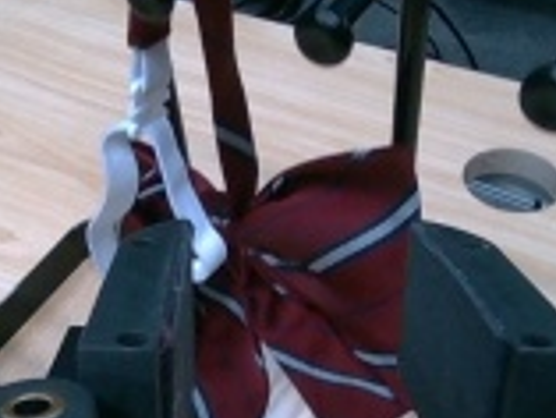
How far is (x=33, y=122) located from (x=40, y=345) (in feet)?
0.582

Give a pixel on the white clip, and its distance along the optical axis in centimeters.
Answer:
(129, 182), 22.9 centimeters

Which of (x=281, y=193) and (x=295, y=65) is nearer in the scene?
(x=281, y=193)

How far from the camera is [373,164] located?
21.2 cm

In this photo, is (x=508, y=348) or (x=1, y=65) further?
(x=1, y=65)

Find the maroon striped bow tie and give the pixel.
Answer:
(302, 302)

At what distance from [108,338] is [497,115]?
39.8 centimetres

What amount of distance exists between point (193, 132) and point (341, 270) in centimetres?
23.9

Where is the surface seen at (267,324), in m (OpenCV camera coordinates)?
(-0.004, 0.039, 0.258)

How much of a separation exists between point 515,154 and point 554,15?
57.44 inches

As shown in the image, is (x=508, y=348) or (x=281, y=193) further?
(x=281, y=193)

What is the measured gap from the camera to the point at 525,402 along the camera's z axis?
75 millimetres

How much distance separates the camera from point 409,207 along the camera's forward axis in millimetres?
210

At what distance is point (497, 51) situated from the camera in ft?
5.412

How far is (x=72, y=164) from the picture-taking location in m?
0.423

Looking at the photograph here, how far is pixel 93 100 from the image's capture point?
46.7cm

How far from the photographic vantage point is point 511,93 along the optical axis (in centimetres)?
45.4

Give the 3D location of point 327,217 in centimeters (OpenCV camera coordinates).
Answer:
(1.4, 0.3, 22.0)

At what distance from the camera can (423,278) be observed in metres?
0.098
